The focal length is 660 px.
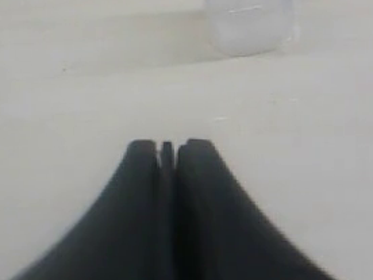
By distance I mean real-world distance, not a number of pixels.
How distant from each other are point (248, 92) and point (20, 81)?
0.167 meters

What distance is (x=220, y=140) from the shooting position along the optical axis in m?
0.412

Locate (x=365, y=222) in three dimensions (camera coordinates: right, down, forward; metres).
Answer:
(0.091, 0.041, 0.352)

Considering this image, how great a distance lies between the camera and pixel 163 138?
0.419 meters

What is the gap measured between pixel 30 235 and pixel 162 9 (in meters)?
0.238

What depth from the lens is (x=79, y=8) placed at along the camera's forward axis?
21.94 inches

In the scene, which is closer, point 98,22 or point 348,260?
point 348,260

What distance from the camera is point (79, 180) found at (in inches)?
15.75

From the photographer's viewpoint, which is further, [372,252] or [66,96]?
[66,96]

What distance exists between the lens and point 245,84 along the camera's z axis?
45.0 cm

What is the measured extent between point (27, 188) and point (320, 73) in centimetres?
20.4

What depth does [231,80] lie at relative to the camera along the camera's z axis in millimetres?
456

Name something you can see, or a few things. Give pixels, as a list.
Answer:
- little clear water (253, 30)

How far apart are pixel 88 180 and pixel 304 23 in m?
0.210

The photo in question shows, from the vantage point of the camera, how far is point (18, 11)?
565 mm

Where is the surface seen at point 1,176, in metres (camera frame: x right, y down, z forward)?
(-0.112, 0.022, 0.411)

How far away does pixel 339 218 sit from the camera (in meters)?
0.356

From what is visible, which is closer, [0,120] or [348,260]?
[348,260]
